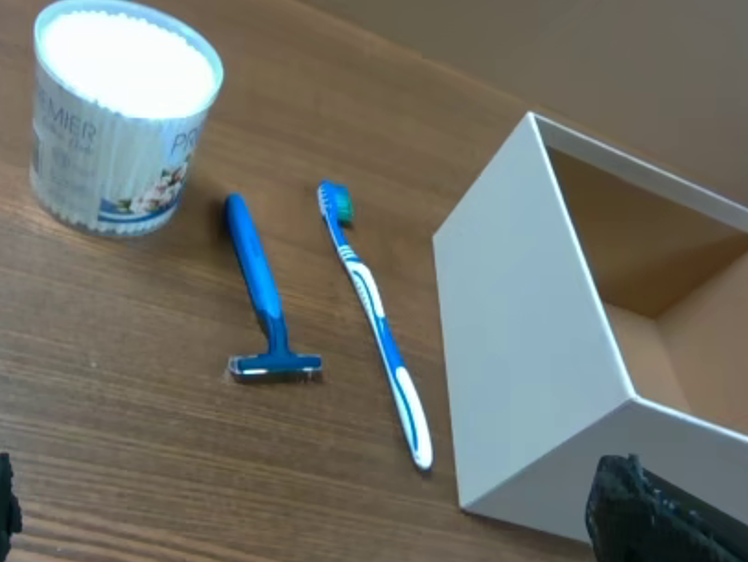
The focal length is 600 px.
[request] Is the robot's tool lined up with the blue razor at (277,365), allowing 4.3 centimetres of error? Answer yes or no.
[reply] no
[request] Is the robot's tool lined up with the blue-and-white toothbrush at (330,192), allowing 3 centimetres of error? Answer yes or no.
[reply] no
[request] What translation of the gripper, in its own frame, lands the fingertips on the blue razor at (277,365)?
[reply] left 1.3 centimetres, down 8.3 centimetres, forward 15.2 centimetres
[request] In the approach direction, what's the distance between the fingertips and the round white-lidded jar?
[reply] 19.5 centimetres
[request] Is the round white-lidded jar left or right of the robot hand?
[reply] left
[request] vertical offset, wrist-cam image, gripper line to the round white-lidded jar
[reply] up 3.9 centimetres
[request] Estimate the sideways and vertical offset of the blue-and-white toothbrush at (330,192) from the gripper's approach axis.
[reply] right 1.5 centimetres, down 4.4 centimetres
